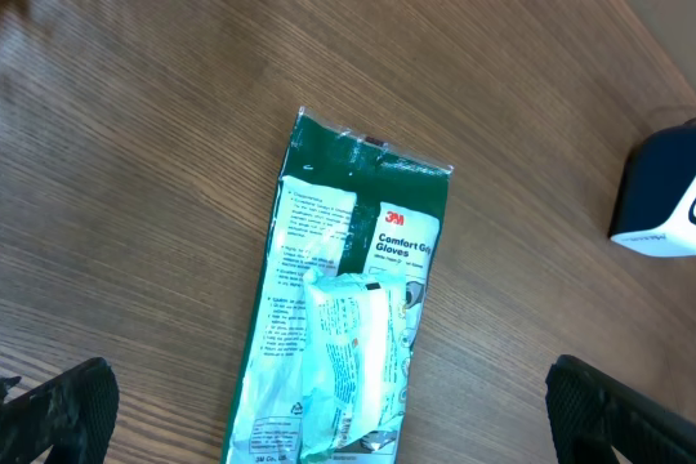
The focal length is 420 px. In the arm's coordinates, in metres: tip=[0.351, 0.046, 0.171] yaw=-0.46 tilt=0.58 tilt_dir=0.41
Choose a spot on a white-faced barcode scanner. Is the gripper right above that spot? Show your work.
White-faced barcode scanner: at (682, 195)
Spot straight below the gripper: (216, 279)
Offset right in the image: about 0.379 m
Offset up in the image: about 0.065 m
Image right, in the arm's axes = (cos(yaw), sin(yaw)) = (cos(-0.46), sin(-0.46)) = (0.896, -0.444)
Image up, in the arm's axes = (-sin(yaw), cos(yaw)) = (0.444, 0.896)
Move = offset right * image right + offset up * image up = 0.379 * (0.896, -0.444) + 0.065 * (0.444, 0.896) = (0.368, -0.110) m
Goal = tip + move = (0.351, 0.046) + (0.368, -0.110) = (0.719, -0.064) m
Distance to move = sqrt(0.368^2 + (-0.110)^2) = 0.384 m
Lined up (within 0.02 m)? 0.384 >= 0.02, so no
